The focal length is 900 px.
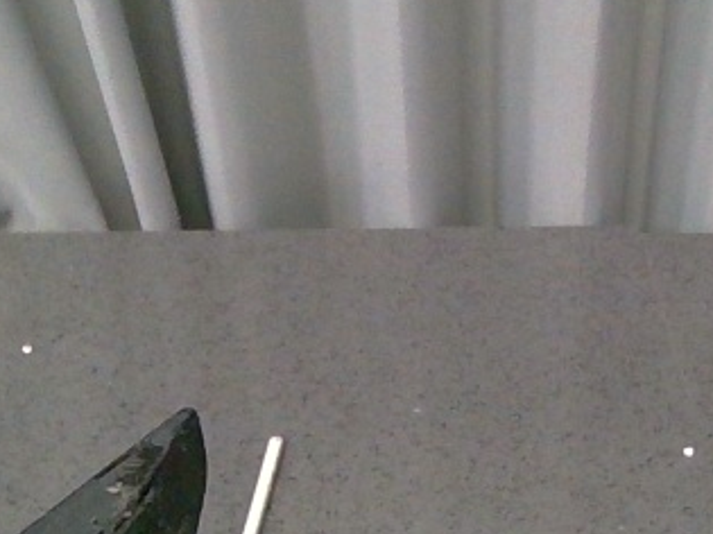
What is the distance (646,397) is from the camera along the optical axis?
1.683 feet

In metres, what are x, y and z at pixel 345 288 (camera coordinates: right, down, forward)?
(-0.006, 0.015, 0.636)

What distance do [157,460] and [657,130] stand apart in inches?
25.88

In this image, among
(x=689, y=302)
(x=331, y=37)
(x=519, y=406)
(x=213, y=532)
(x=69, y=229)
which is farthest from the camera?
(x=69, y=229)

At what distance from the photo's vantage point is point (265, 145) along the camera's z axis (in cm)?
70.7

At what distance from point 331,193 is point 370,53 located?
0.145 metres

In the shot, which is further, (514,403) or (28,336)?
(28,336)

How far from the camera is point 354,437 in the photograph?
1.672ft

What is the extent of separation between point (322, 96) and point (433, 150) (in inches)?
3.80

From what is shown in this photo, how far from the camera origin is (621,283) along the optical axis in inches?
24.11

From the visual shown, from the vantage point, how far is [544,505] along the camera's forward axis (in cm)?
45.4

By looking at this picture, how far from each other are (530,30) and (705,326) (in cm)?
24.4

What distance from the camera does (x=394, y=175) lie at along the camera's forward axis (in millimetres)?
691

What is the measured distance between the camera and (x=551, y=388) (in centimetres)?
52.7

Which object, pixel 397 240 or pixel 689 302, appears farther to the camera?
pixel 397 240

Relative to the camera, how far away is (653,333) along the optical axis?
561 millimetres

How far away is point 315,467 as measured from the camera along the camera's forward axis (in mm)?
494

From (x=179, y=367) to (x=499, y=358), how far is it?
0.646 feet

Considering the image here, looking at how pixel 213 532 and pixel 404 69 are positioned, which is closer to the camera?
pixel 213 532

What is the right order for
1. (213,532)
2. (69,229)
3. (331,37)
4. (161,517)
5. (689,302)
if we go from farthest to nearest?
1. (69,229)
2. (331,37)
3. (689,302)
4. (213,532)
5. (161,517)

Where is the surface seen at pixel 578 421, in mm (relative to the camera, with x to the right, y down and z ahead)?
(126, 88, 501)

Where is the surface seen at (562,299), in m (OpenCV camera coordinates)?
(0.140, 0.022, 0.602)

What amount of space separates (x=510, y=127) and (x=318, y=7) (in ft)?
0.560
